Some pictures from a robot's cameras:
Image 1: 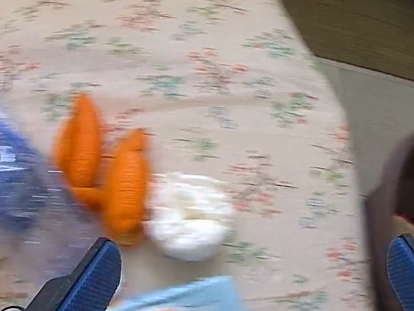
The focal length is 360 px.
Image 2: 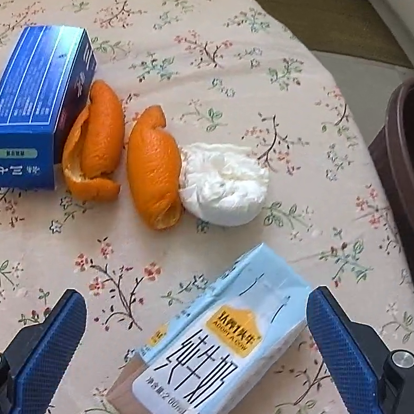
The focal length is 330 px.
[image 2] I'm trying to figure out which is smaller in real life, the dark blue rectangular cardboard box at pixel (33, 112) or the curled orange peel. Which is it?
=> curled orange peel
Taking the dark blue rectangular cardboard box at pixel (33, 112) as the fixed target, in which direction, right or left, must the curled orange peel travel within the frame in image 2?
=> left
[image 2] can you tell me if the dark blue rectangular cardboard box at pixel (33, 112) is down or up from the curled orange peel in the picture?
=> up
